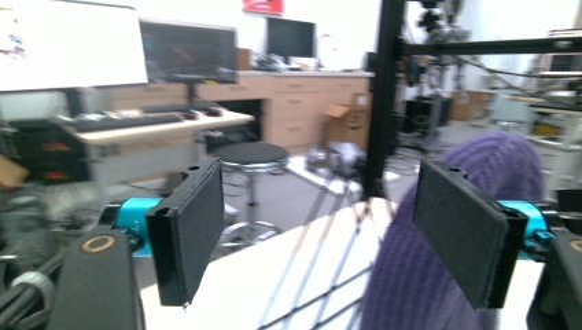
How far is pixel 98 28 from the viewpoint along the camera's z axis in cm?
130.5

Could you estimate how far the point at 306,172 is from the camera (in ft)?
8.252

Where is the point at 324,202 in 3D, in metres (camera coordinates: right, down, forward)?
(0.233, 0.264, 1.996)

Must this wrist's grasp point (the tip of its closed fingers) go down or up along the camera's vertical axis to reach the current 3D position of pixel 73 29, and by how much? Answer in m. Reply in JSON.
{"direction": "up", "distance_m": 0.572}

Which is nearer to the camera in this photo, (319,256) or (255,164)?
(319,256)

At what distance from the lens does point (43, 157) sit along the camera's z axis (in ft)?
6.972

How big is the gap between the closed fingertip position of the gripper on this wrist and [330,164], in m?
2.295

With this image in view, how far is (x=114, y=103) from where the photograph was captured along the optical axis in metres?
2.079

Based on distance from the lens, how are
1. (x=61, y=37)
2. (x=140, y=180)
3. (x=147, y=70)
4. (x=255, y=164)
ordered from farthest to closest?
1. (x=140, y=180)
2. (x=147, y=70)
3. (x=61, y=37)
4. (x=255, y=164)

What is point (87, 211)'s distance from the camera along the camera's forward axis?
1753 mm

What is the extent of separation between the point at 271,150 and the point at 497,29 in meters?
4.177

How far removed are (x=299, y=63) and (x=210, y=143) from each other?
174.3 centimetres

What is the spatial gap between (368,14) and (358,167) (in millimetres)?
2288

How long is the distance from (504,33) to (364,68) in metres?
1.859

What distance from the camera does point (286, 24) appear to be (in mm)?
3012

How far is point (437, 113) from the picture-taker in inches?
134.07

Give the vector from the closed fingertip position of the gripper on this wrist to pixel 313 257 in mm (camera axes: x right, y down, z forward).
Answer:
(26, 137, 340)

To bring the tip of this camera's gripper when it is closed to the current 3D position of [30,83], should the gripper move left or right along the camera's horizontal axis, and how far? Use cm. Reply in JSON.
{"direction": "left", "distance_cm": 106.2}

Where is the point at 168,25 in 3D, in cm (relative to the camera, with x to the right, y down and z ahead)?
(-64.2, -72.7, 156.0)

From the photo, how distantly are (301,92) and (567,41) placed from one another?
2.243 meters

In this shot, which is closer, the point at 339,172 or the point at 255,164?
the point at 255,164

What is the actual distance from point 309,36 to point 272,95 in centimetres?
98.3

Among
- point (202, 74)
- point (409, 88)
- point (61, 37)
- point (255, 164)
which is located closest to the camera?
point (255, 164)

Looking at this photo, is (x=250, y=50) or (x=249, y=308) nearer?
(x=249, y=308)

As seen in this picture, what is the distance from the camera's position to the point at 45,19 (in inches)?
46.59

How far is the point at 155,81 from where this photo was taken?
1603mm

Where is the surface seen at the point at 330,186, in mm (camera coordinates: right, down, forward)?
(301, 171, 2226)
